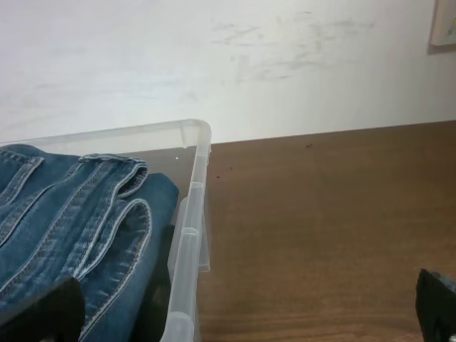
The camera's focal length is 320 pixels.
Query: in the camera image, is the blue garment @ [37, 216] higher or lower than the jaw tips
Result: Higher
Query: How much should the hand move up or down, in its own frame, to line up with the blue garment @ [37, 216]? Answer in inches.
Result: Down: 2.3 in
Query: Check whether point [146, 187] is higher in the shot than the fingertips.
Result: Yes
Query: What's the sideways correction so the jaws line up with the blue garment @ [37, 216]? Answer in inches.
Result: Left: 6.0 in
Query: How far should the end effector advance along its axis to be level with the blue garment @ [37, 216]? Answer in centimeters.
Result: 13.7 cm
